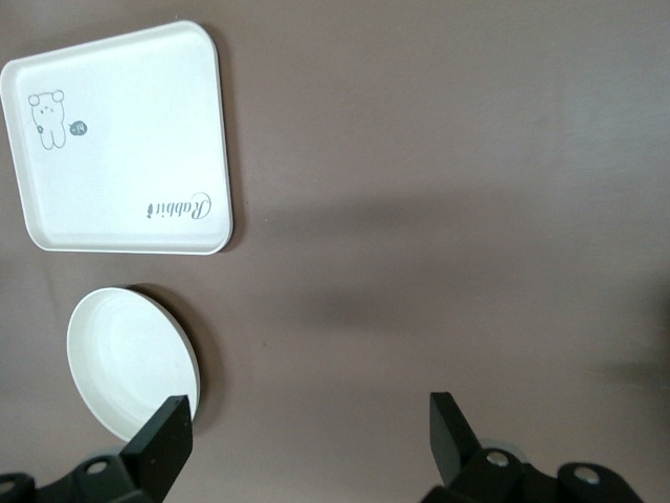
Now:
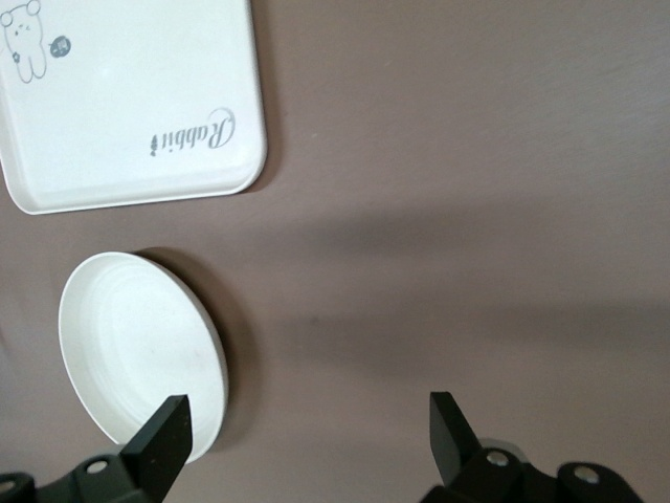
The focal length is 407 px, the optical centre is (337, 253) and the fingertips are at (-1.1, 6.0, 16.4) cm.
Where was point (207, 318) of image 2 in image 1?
[185, 337]
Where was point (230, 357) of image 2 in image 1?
[203, 366]
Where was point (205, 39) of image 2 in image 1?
[191, 143]
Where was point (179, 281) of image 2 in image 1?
[165, 311]
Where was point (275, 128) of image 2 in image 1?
[240, 211]
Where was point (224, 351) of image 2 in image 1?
[198, 362]
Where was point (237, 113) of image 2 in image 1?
[212, 198]
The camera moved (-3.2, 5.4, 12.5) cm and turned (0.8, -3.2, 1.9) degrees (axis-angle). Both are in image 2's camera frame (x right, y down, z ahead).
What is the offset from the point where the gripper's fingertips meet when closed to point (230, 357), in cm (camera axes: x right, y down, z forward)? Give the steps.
In image 1: (203, 366)
Lens distortion: small, but the shift is too small to rely on once the turn is undone
Depth by eye ~ 34.0 cm
Right of the camera = (x - centre x) * depth / focal length = (230 - 337) * 34.0 / 407 = -8.9 cm
Down from the camera = (y - centre y) * depth / focal length = (357 - 253) * 34.0 / 407 = 8.7 cm
From the fingertips = (right, down, depth) - fingertips = (-8.9, 8.7, 34.0) - (-1.1, 6.0, 16.4) = (-7.8, 2.7, 17.6) cm
Between the fingers? no
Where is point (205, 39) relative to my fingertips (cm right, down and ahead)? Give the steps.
In image 1: (191, 143)
Lens distortion: small
Without the rotation = (191, 143) rotated by (-0.8, 3.2, -1.9) degrees = (213, 155)
Disparity in y = 155 - 39 = 116 px
Pixels from centre = 155 - 253 = -98 px
Depth = (focal length * move down - pixels from centre * move ahead) / disparity = (407 * 5.4 - (-98) * 12.5) / 116 = (2197.8 - (-1225)) / 116 = 3422.8 / 116 = 29.5 cm
Right of the camera ~ -9.7 cm
Down from the camera ~ -15.7 cm
From the fingertips = (right, down, depth) - fingertips = (-9.7, -15.7, 29.5) - (-1.1, 6.0, 16.4) = (-8.6, -21.7, 13.1) cm
Between the fingers? no
